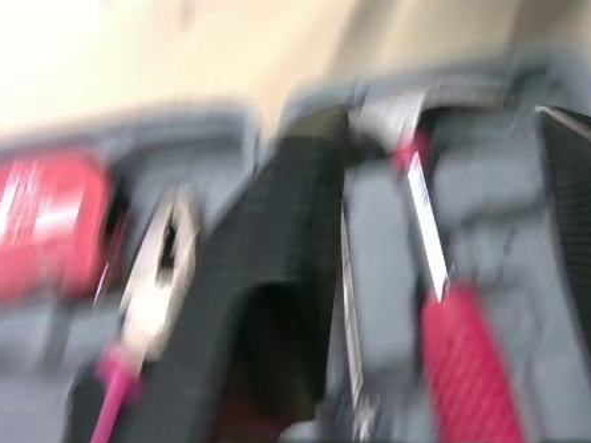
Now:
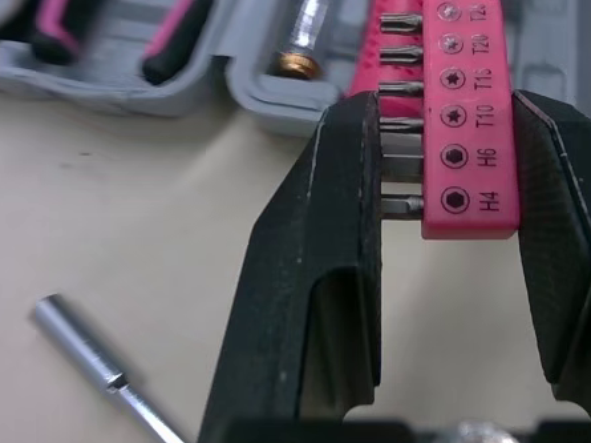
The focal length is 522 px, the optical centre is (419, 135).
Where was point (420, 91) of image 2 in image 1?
out of view
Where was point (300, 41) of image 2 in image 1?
out of view
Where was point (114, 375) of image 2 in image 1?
out of view
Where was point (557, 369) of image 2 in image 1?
on the gripper
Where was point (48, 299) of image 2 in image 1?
out of view
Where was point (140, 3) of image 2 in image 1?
out of view
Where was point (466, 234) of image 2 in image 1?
moved
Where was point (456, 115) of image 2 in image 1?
out of view
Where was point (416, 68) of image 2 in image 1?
out of view
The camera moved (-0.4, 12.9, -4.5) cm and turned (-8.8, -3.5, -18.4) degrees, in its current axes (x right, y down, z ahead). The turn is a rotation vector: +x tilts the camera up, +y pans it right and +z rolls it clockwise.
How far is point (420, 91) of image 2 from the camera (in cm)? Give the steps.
In image 1: out of view, so can't triangulate
Estimated depth ≈ 9.5 cm
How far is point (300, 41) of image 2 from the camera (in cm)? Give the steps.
In image 1: out of view, so can't triangulate
Estimated depth ≈ 17.2 cm
